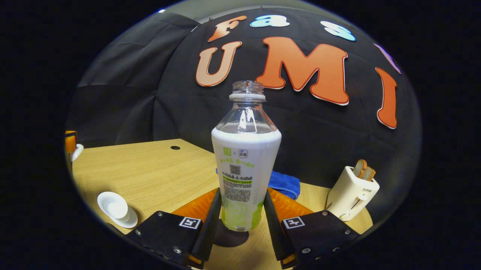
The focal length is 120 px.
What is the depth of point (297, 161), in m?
0.391
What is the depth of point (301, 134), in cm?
36.6
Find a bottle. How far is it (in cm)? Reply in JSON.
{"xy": [246, 134], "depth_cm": 8.3}
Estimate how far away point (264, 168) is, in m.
0.091
